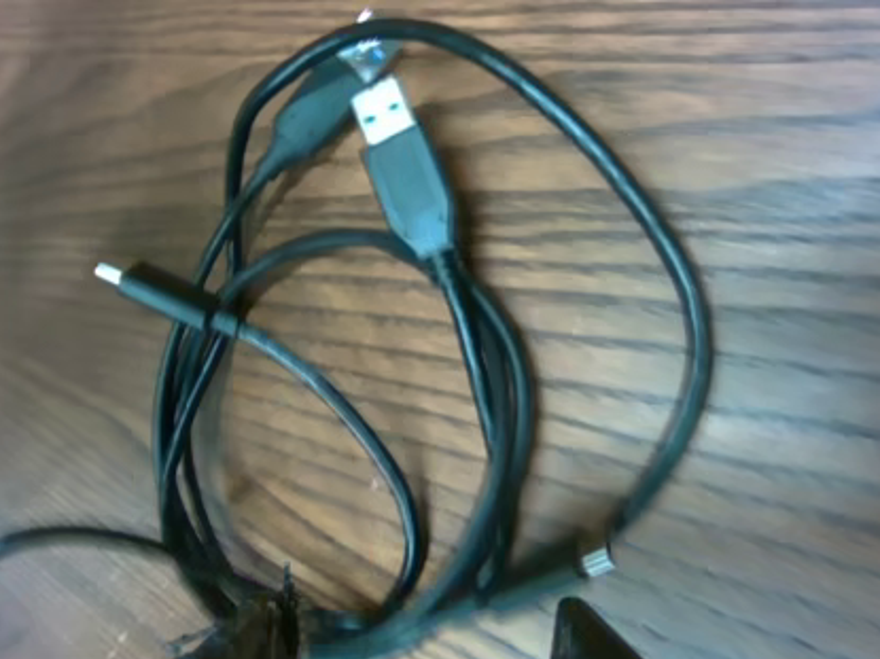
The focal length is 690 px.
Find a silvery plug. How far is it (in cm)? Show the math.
Location: (376, 107)
Edges: (359, 123), (406, 99)
Size in pixels = sqrt((406 - 359)^2 + (123 - 99)^2) = 53 px
Real size ≈ 1.2 cm
Depth = focal length * real size / size in pixels = 690 * 1.2 / 53 = 15.6 cm
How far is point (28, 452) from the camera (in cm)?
28.6
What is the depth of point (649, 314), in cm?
14.0
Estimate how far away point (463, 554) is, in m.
0.16
